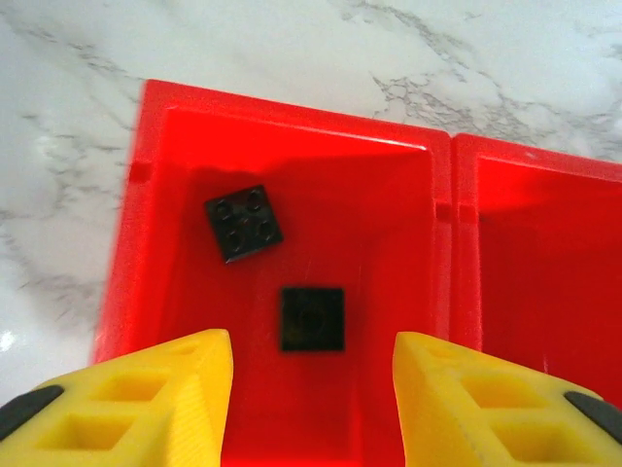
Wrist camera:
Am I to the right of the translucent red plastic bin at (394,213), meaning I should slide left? nope
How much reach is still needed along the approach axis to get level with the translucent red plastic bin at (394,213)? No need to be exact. 9 centimetres
